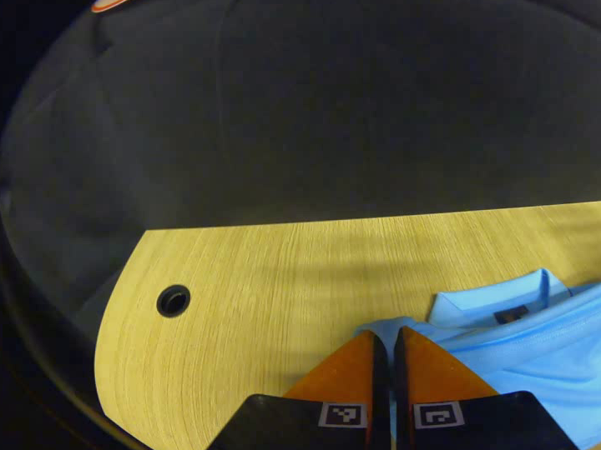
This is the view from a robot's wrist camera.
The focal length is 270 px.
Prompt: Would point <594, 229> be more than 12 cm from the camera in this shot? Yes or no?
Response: Yes

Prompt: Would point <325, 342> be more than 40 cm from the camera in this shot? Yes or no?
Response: No

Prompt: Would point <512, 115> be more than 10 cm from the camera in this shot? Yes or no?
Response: Yes

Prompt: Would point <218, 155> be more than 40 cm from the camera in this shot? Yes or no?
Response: No

